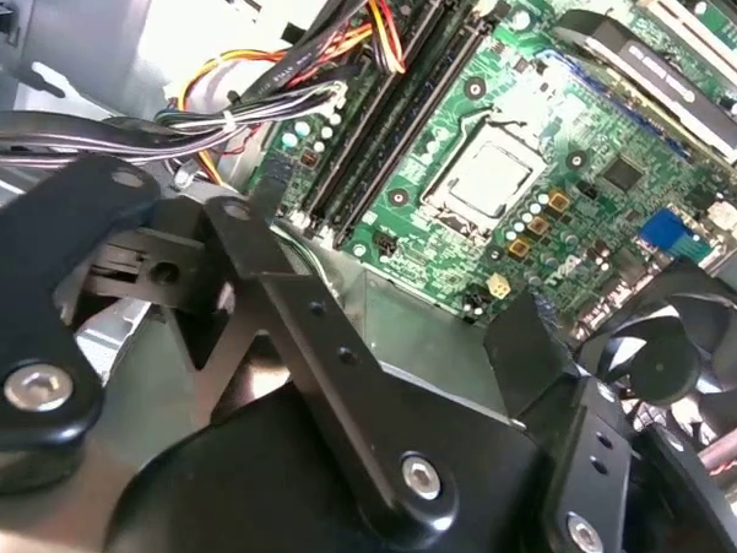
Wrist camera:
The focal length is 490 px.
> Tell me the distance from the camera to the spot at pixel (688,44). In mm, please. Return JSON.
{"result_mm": 239}
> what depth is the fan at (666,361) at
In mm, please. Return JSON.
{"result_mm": 237}
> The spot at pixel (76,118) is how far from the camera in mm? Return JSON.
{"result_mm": 173}
